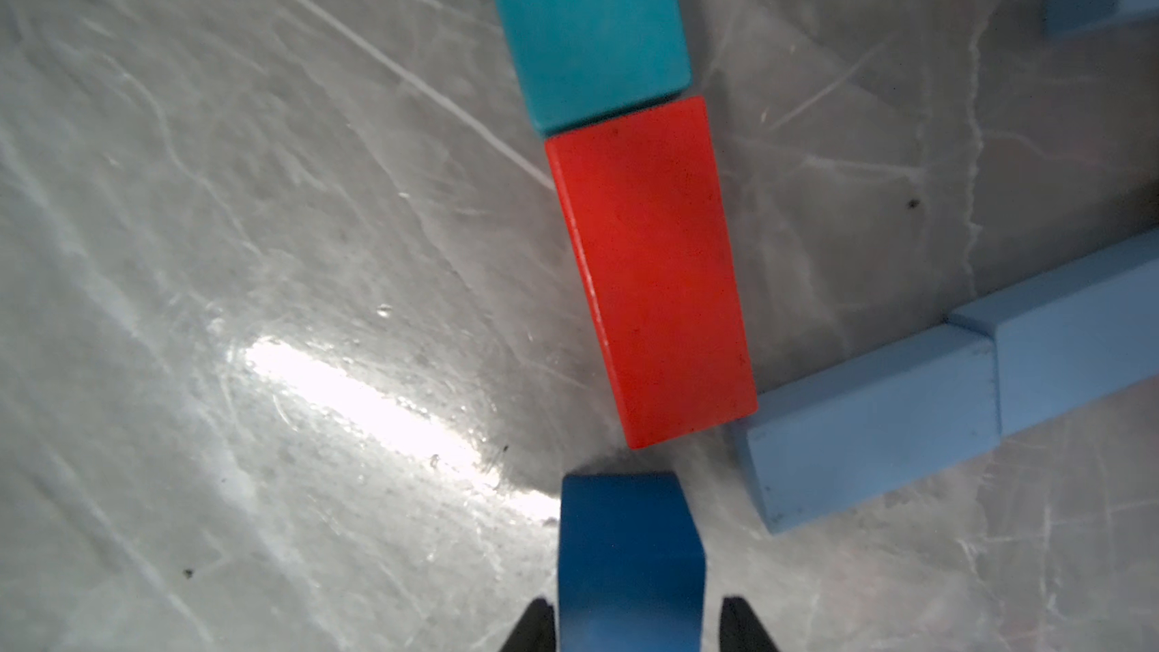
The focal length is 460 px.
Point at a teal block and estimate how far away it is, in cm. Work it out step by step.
Position in the image: (591, 35)
Endpoints: (511, 52), (678, 2)
Apparent size = sqrt((678 - 511)^2 + (52 - 2)^2) = 174 px
Actual size ≈ 2.9 cm
Depth = focal length * actual size / apparent size = 460 * 2.9 / 174 = 7.7 cm
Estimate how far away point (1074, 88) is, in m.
0.104
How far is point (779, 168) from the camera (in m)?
0.101
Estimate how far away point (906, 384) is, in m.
0.105
